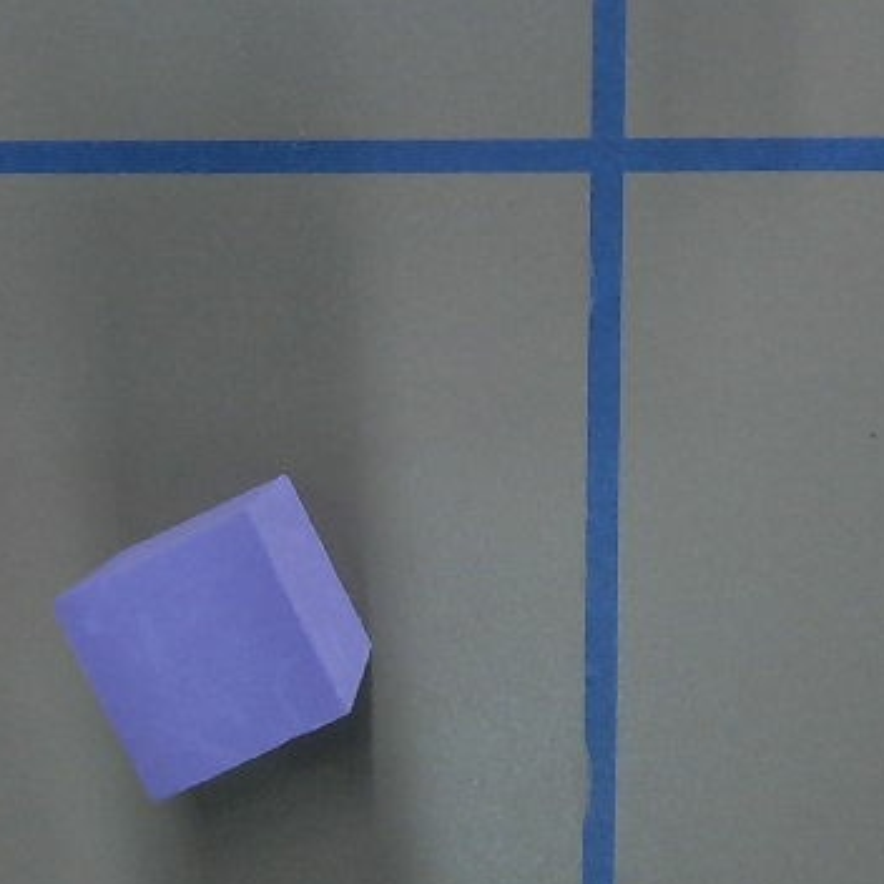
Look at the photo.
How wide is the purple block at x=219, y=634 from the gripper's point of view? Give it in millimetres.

77 mm

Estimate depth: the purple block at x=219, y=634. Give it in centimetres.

30.6 cm

